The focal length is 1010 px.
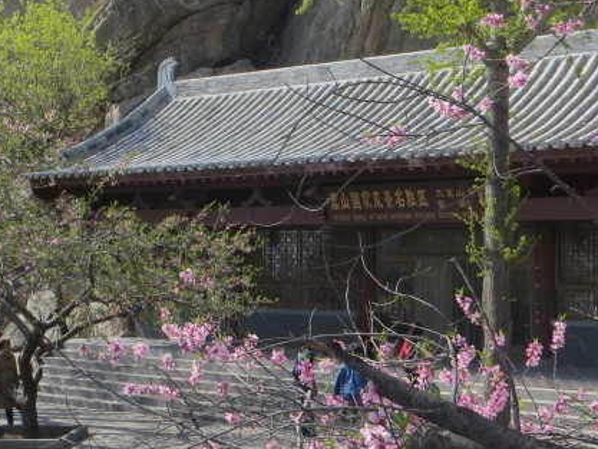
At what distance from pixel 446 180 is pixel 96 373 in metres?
5.98

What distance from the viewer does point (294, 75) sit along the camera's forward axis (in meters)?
19.8

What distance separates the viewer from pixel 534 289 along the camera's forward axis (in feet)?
50.6

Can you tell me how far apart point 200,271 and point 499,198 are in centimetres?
502

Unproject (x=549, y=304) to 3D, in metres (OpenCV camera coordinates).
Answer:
(3.76, 1.20, 15.39)

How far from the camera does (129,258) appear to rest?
1269cm

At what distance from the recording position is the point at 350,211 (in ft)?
53.3

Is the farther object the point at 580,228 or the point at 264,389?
the point at 580,228

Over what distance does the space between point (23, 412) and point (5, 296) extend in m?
1.71

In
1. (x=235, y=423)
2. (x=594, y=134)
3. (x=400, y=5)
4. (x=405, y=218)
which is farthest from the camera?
(x=400, y=5)

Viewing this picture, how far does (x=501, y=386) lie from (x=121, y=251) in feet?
29.1

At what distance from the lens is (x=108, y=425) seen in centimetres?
1328

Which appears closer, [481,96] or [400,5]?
[481,96]

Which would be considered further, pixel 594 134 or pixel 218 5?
pixel 218 5

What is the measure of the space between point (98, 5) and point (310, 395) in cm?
3586

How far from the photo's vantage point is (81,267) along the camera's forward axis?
12.6 metres

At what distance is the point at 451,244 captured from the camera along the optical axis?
54.6ft

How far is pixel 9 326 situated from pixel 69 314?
1049cm

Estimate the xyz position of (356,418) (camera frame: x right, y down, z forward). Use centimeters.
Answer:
(17, 58, 307)

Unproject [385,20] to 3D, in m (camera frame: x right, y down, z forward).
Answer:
(2.49, -5.92, 29.24)

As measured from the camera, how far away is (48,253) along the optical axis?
1229cm

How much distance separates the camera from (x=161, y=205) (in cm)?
1813

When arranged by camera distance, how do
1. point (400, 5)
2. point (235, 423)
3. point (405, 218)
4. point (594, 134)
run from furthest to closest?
point (400, 5)
point (405, 218)
point (594, 134)
point (235, 423)
